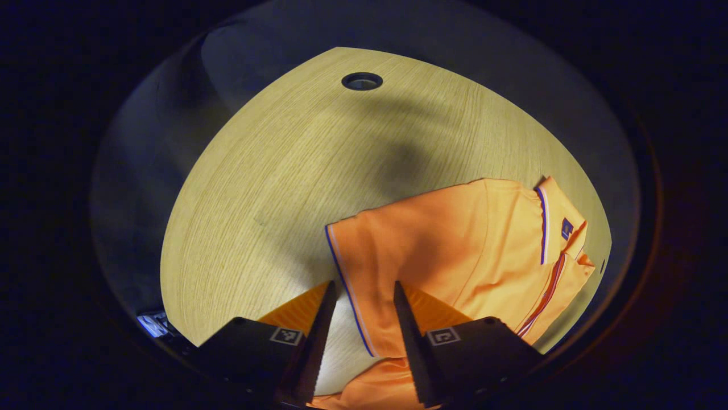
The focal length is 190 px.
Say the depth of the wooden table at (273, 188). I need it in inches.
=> About 6.5 in
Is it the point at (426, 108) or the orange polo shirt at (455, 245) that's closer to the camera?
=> The orange polo shirt at (455, 245)
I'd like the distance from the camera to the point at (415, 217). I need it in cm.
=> About 15.1 cm
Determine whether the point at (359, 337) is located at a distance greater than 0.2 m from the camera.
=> No
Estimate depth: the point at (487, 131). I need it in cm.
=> About 17.1 cm
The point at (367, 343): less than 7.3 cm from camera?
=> No
